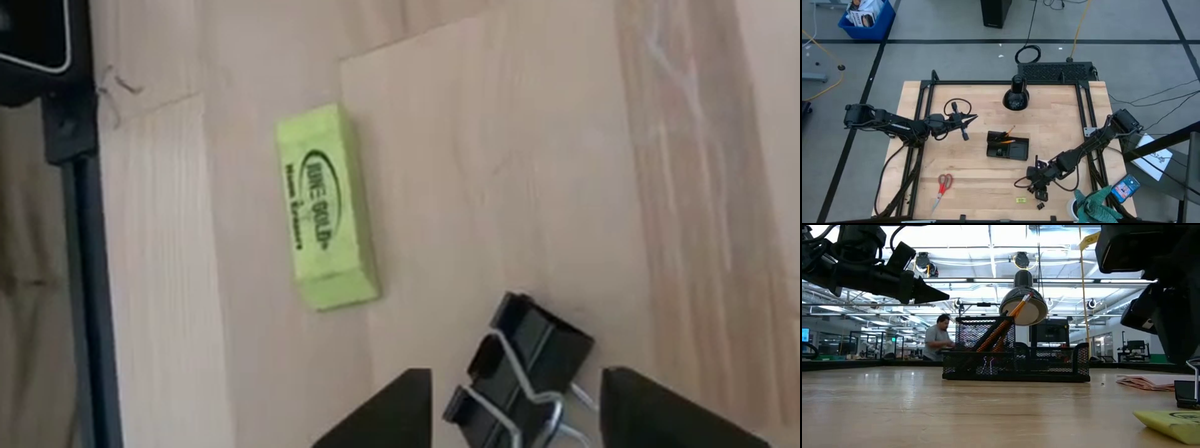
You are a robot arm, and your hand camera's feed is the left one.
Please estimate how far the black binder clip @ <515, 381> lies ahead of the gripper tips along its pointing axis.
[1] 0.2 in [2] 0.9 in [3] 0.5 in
2

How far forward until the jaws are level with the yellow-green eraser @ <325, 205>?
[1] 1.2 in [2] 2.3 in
2

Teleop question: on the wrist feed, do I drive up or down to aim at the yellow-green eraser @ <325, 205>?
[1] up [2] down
1

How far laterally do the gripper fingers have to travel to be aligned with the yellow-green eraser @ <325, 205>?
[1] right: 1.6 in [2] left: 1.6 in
2

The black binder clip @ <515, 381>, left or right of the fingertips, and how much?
right: 0.1 in

